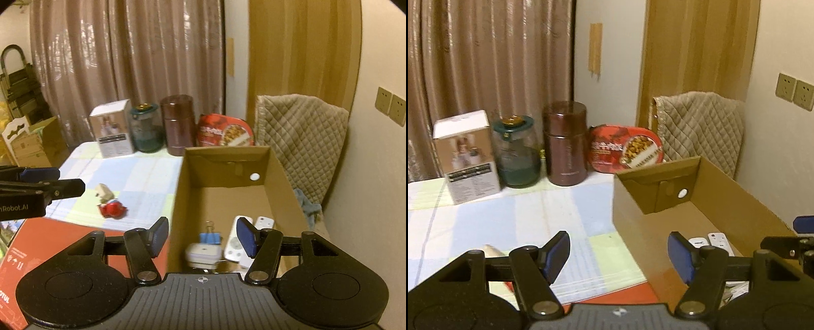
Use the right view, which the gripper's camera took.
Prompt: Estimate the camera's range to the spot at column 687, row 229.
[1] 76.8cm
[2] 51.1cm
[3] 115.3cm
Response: 2

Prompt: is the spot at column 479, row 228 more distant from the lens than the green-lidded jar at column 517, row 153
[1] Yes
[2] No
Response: 2

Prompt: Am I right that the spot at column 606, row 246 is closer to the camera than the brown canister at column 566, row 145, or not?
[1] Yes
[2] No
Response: 1

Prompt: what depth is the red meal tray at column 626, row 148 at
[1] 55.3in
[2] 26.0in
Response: 2

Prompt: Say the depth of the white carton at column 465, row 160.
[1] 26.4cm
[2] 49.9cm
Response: 2

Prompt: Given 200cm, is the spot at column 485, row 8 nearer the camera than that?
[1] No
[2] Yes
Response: 2

